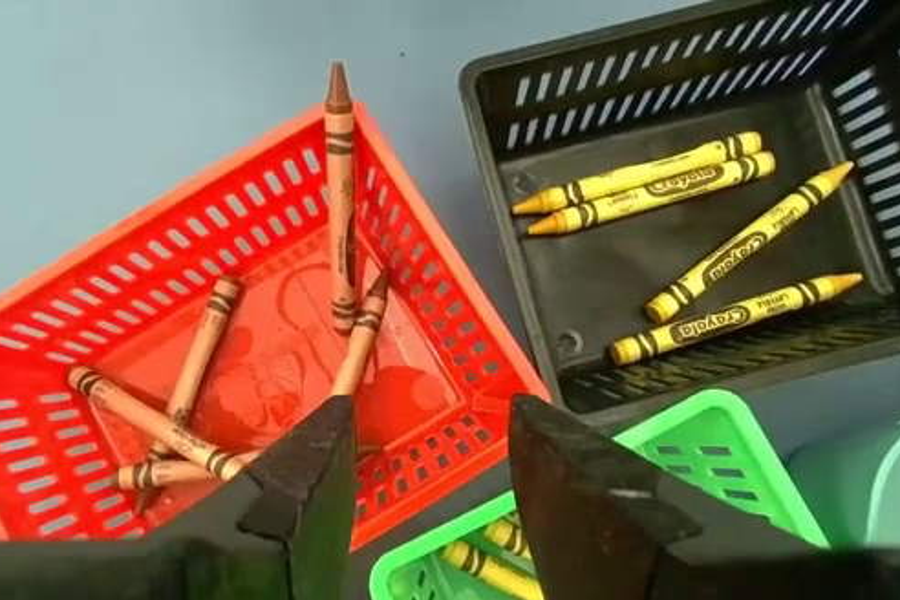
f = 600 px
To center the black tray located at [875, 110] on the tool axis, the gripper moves 16.2 cm to the right and 5.4 cm up.
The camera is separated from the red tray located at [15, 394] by 19.2 cm.
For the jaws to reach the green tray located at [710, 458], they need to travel 8.9 cm to the right, 4.3 cm down and 5.5 cm forward.
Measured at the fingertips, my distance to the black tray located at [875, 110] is 21.0 cm.
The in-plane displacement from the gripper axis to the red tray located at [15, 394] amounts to 12.8 cm to the left and 3.3 cm down.
